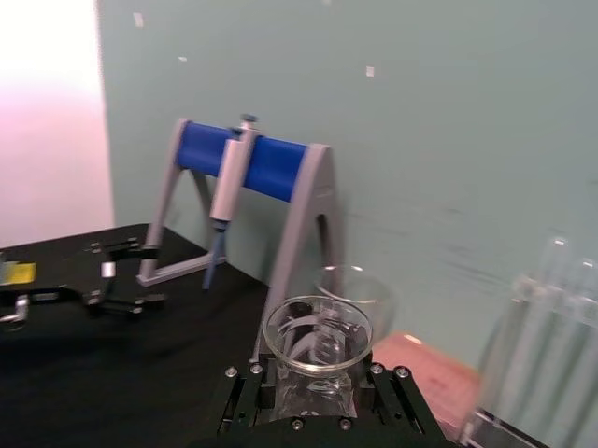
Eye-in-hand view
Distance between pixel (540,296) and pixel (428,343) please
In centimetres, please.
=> approx. 15.3 cm
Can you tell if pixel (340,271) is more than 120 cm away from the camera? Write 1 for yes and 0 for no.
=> 0
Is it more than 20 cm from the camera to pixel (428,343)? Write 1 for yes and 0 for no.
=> 1
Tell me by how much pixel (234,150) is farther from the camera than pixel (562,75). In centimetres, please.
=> approx. 13.5 cm
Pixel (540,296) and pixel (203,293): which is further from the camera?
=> pixel (203,293)
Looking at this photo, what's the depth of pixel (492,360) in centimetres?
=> approx. 40.1 cm
